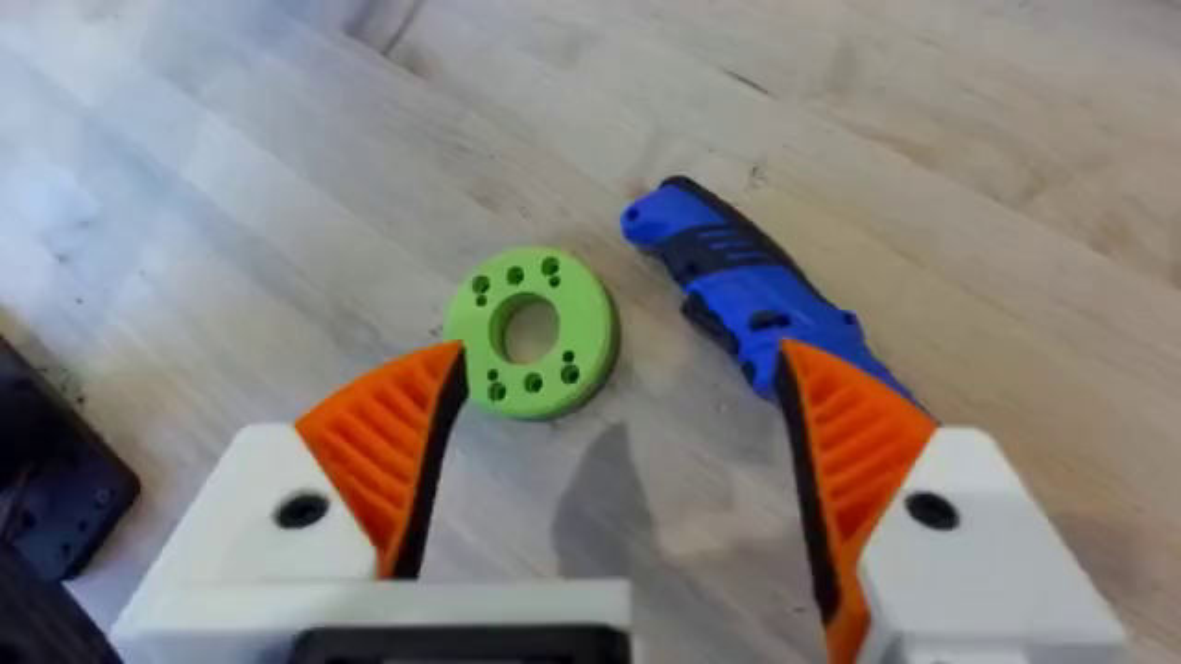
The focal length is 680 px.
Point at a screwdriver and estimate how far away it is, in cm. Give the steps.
Pixel: (757, 303)
Opposite edges: (723, 348), (804, 275)
Apparent size = sqrt((804 - 723)^2 + (348 - 275)^2) = 109 px
Physical size: about 4.6 cm
Distance = focal length * physical size / apparent size = 680 * 4.6 / 109 = 28.7 cm
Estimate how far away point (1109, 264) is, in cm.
29.8
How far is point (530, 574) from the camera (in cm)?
32.3
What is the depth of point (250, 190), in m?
0.412
